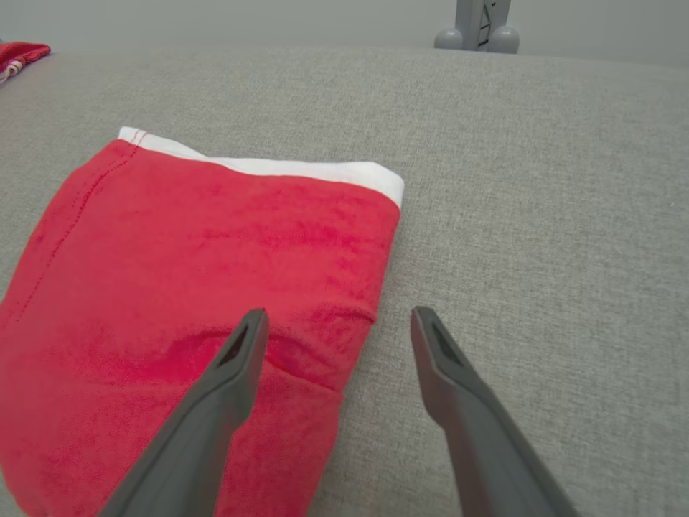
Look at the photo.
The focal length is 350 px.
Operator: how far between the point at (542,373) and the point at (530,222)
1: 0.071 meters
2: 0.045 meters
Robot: 1
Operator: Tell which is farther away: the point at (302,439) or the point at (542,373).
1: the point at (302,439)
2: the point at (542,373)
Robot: 2
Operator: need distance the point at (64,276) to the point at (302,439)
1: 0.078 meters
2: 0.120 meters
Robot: 2
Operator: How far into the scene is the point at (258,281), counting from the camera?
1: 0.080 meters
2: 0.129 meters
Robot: 2
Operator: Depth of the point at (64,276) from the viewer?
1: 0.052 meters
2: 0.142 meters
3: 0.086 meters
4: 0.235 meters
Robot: 2
